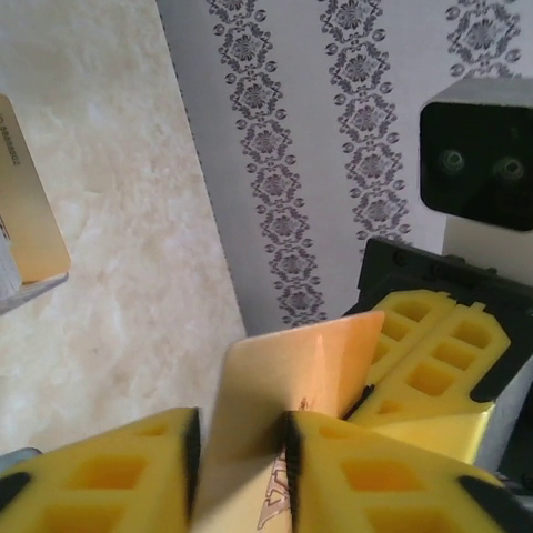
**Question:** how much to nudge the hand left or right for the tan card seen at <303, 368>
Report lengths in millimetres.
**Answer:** 12 mm right.

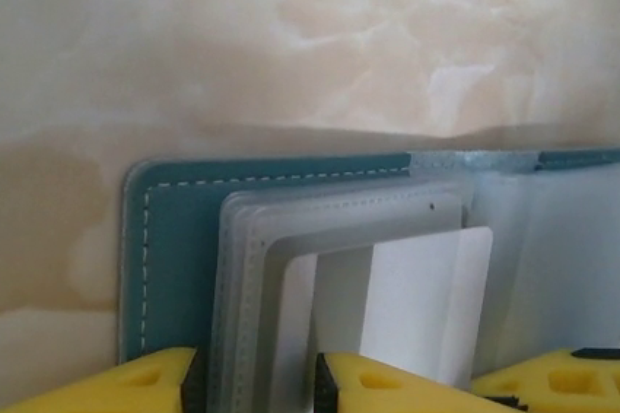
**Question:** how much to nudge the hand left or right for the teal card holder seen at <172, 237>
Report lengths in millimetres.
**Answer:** 14 mm left.

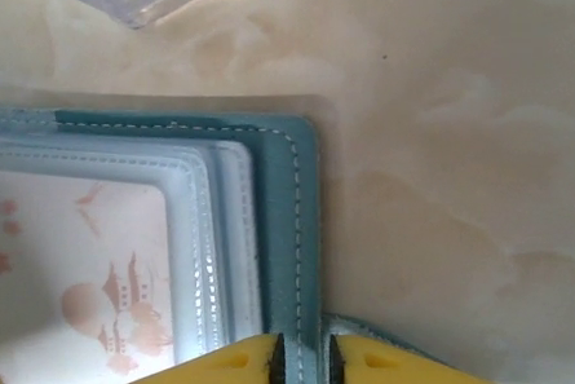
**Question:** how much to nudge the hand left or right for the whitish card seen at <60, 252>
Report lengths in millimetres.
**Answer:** 50 mm left.

